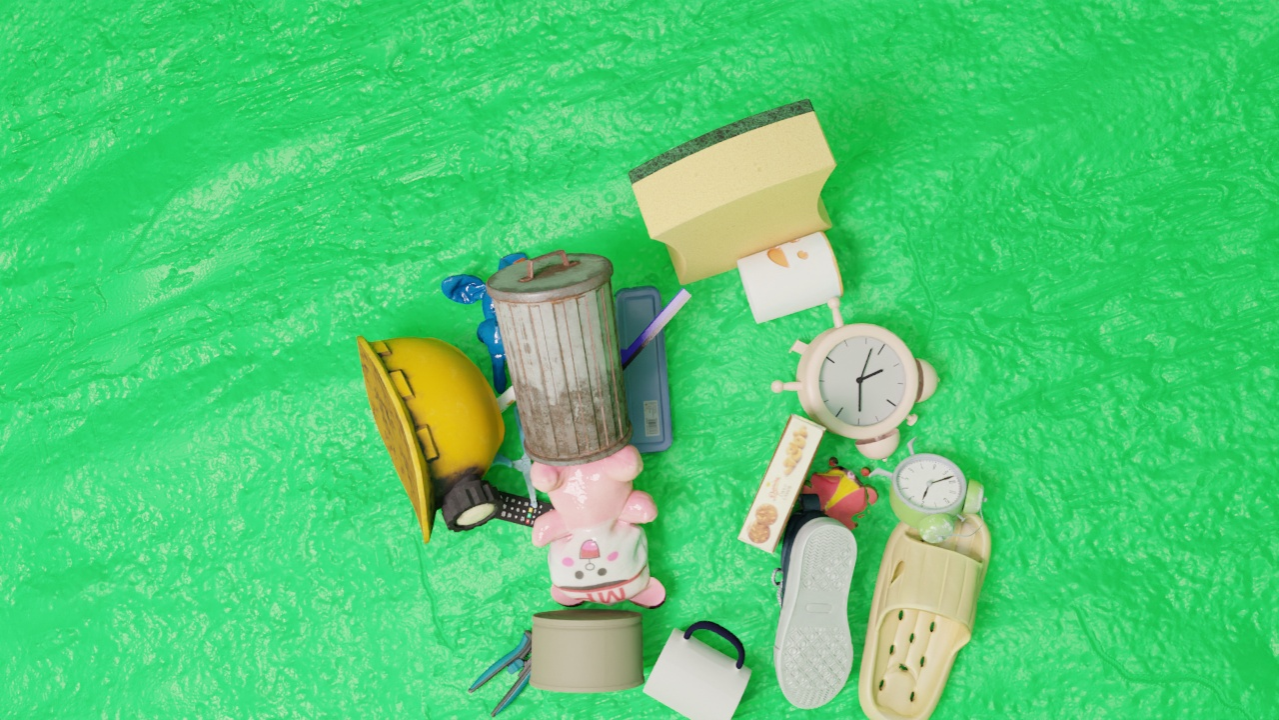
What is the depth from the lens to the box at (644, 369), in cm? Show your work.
Opposite edges: (636, 287), (652, 452)
True size parallel to the image plane ~ 19.8 cm
Apparent size = sqrt((652 - 636)**2 + (452 - 287)**2) = 166 px
Focal length ~ 920 px
Distance = focal length * true size / apparent size = 920 * 19.8 / 166 = 109.7 cm
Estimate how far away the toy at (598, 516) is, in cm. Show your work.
Opposite edges: (633, 445), (633, 603)
True size parallel to the image plane ~ 17.8 cm
Apparent size = 603 - 445 = 158 px
Distance = focal length * true size / apparent size = 920 * 17.8 / 158 = 103.6 cm
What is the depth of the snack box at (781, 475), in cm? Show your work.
Opposite edges: (809, 419), (755, 547)
True size parallel to the image plane ~ 15.3 cm
Apparent size = sqrt((809 - 755)**2 + (547 - 419)**2) = 139 px
Distance = focal length * true size / apparent size = 920 * 15.3 / 139 = 101.3 cm
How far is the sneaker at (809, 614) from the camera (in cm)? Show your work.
Opposite edges: (816, 495), (807, 709)
True size parallel to the image plane ~ 23.8 cm
Apparent size = sqrt((816 - 807)**2 + (709 - 495)**2) = 214 px
Distance = focal length * true size / apparent size = 920 * 23.8 / 214 = 102.3 cm
